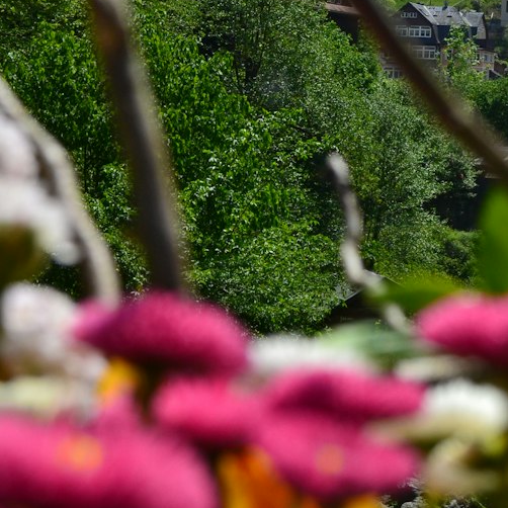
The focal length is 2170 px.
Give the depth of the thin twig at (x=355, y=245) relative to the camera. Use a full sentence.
The depth of the thin twig at (x=355, y=245) is 43.8 centimeters.

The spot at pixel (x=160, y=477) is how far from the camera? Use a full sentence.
The camera sees the spot at pixel (x=160, y=477) at a depth of 29.5 centimeters.

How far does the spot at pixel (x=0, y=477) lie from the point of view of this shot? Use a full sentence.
From the lens, the spot at pixel (x=0, y=477) is about 29.2 centimeters away.

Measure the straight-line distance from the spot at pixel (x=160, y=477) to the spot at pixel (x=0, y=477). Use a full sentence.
The distance separating the spot at pixel (x=160, y=477) and the spot at pixel (x=0, y=477) is roughly 2.1 centimeters.

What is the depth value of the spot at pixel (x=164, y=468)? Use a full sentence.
The spot at pixel (x=164, y=468) sits 29.7 centimeters from the camera.

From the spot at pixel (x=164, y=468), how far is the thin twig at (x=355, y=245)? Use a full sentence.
The segment joining the spot at pixel (x=164, y=468) and the thin twig at (x=355, y=245) has a length of 14.2 centimeters.

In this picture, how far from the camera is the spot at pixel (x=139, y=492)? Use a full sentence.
Seen from the camera, the spot at pixel (x=139, y=492) lies at a depth of 29.3 centimeters.

